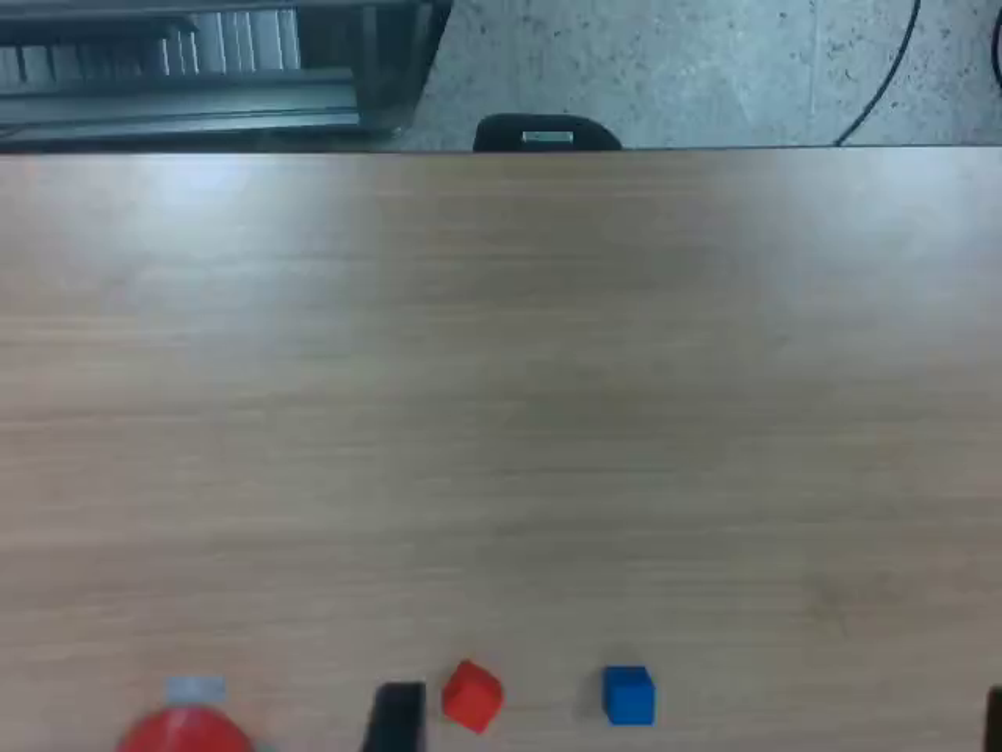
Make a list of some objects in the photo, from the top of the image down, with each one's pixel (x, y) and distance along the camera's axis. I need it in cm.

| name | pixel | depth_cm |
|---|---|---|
| gray metal rack | [338, 68] | 104.2 |
| blue cube | [628, 691] | 56.3 |
| red cube | [473, 696] | 54.7 |

